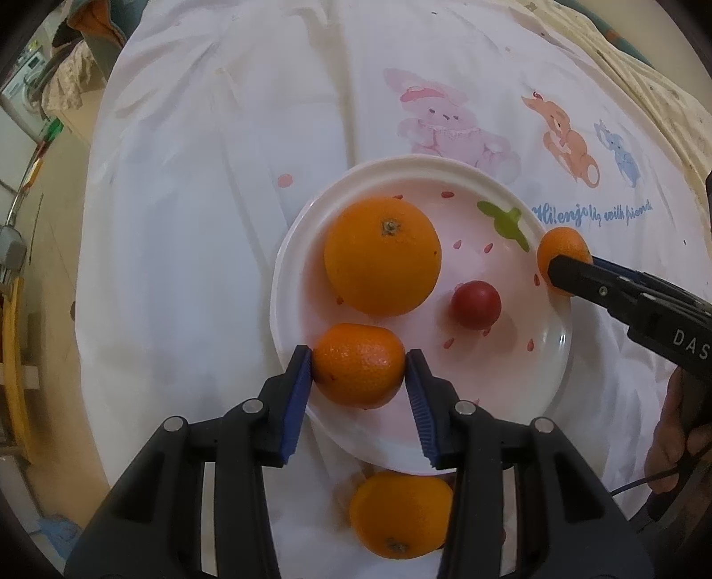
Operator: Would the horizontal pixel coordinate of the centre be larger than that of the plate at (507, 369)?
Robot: no
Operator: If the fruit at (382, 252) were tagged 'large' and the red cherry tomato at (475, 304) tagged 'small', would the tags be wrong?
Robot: no
